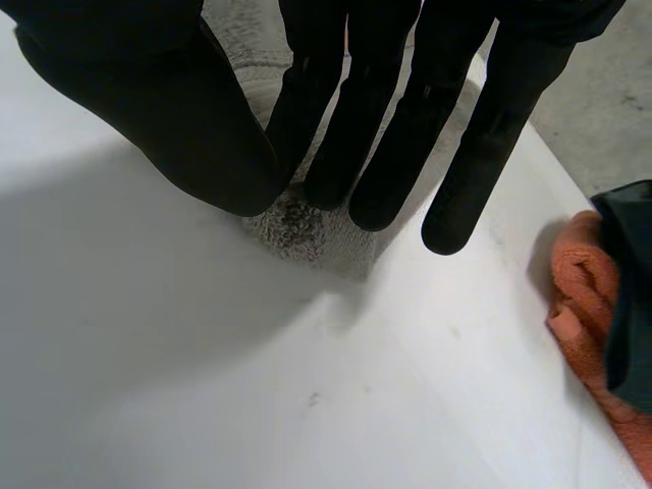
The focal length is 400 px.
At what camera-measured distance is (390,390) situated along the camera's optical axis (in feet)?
0.511

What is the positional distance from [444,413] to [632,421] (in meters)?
0.168

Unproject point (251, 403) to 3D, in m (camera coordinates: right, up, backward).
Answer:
(-0.021, -0.048, -0.119)

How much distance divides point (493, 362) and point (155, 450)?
0.173 metres

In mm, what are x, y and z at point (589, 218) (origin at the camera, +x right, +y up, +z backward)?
(217, 18, -323)

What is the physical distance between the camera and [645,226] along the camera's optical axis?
0.233 m

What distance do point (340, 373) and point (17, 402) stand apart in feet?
0.309

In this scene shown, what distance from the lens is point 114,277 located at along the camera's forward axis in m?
0.113

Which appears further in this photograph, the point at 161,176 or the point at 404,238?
the point at 404,238

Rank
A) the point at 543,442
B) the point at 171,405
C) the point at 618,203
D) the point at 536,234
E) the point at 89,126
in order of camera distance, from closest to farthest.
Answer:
the point at 171,405, the point at 89,126, the point at 543,442, the point at 618,203, the point at 536,234

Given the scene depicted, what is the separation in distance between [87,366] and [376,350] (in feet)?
0.337

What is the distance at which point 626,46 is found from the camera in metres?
0.504

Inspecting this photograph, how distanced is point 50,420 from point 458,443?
14.7 centimetres

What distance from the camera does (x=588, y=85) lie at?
1.764 ft

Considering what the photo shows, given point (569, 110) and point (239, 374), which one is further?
point (569, 110)

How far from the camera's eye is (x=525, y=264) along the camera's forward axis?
29.9cm

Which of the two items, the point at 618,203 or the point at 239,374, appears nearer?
the point at 239,374

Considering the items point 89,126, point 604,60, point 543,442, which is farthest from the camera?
point 604,60

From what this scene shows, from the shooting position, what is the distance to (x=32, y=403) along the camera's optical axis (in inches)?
3.47

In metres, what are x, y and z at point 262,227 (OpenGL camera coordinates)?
(-0.022, 0.005, -0.146)

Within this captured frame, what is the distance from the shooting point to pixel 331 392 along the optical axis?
0.138 meters

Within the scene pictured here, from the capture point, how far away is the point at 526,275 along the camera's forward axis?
0.950 ft

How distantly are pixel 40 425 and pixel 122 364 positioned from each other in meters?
0.021
